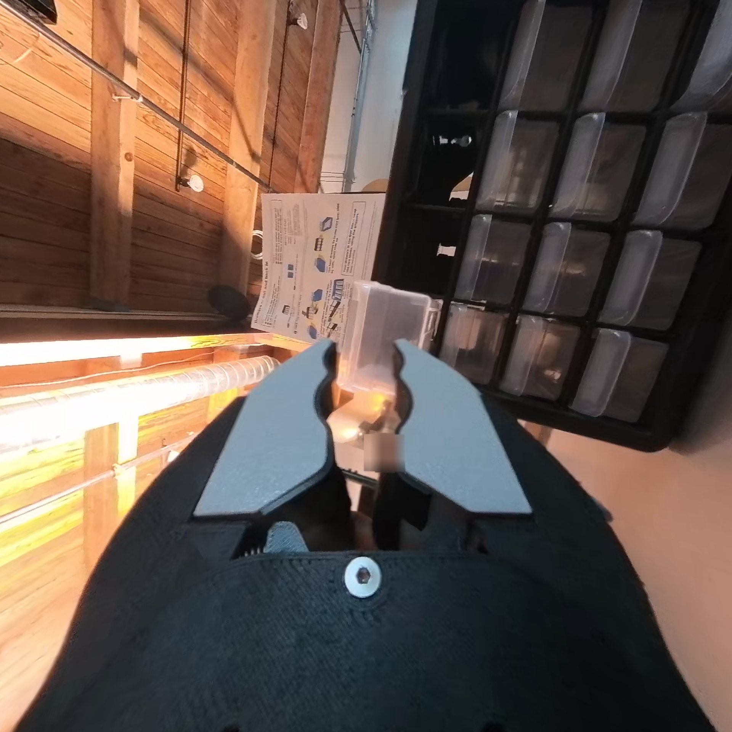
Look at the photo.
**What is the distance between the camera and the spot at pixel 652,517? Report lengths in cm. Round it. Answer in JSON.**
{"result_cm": 20}

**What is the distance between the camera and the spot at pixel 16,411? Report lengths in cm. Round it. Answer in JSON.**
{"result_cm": 143}

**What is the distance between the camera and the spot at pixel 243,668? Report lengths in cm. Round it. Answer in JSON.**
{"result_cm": 4}

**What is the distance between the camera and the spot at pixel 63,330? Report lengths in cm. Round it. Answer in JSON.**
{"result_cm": 170}

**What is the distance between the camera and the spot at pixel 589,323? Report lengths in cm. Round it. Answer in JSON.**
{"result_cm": 20}

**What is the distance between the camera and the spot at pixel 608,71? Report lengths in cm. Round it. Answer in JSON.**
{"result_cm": 17}

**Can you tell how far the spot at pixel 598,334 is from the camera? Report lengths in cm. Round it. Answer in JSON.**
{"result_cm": 20}

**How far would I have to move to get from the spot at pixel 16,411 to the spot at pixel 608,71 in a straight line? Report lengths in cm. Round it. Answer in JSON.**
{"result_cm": 219}

